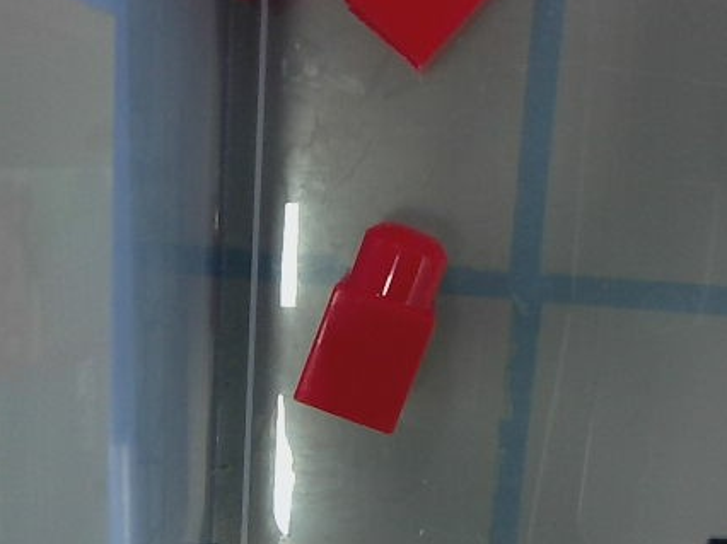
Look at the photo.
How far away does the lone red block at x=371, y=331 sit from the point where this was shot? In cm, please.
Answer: ~22.5 cm
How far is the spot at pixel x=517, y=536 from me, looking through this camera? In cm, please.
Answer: ~26.9 cm
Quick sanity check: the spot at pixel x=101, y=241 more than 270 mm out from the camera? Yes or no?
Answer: no
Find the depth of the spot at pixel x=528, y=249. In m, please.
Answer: ~0.254 m
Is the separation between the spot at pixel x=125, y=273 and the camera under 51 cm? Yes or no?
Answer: yes
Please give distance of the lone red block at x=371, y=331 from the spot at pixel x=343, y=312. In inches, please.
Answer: ~0.4 in
